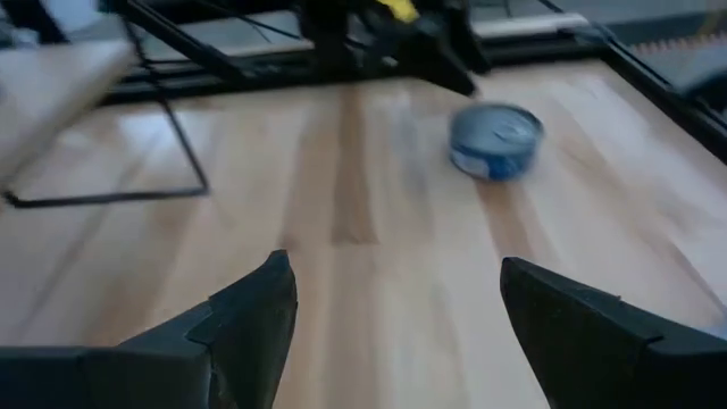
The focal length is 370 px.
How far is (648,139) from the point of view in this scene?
369 mm

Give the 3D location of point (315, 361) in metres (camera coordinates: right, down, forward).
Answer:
(-0.034, 0.098, 0.233)

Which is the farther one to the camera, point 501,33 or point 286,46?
point 286,46

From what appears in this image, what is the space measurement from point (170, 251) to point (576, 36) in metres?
0.58

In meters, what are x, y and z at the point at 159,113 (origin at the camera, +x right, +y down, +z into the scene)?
(-0.286, -0.127, 0.501)

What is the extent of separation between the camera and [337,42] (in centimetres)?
48.5

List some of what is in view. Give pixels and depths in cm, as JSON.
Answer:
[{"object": "silver tin", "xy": [495, 141], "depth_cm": 33.7}]

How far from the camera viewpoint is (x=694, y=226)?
11.17 inches

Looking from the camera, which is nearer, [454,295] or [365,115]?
[454,295]

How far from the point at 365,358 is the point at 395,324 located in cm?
3.0

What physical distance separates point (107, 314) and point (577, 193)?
1.285 feet

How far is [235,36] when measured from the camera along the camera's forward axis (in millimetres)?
652

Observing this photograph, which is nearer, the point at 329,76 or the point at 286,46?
the point at 329,76

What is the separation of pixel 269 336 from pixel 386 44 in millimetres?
272

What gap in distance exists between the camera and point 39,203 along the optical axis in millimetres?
379

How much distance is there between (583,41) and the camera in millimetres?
513

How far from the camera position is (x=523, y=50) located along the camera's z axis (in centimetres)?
50.9

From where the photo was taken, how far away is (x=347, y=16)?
1.541 ft
